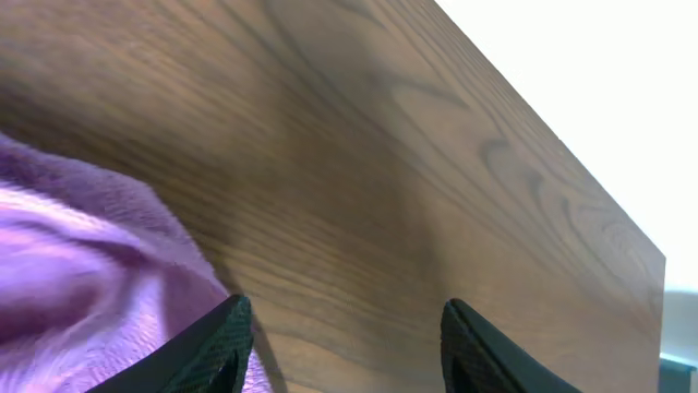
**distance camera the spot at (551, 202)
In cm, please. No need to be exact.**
42 centimeters

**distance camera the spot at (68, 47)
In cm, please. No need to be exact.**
17 centimeters

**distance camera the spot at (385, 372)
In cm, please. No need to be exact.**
26 centimeters

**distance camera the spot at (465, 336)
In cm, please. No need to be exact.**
7 centimeters

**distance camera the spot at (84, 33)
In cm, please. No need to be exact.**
17 centimeters

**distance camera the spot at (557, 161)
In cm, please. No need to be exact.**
43 centimeters

